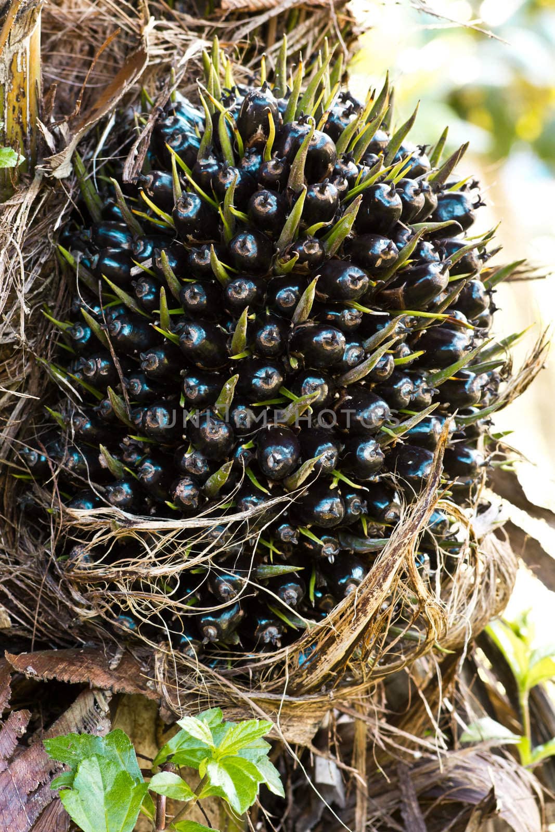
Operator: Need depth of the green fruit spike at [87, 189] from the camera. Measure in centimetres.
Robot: The depth is 73.3cm.
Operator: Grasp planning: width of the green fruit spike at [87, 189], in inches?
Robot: About 0.4in.
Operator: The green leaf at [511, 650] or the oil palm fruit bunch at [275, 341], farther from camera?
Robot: Looks like the green leaf.
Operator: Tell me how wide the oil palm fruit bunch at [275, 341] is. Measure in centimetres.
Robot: I'd estimate 29.4cm.
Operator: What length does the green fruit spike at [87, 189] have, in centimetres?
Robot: That's around 5.5cm.
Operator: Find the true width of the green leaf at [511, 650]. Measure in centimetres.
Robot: About 2.2cm, judging by the image.
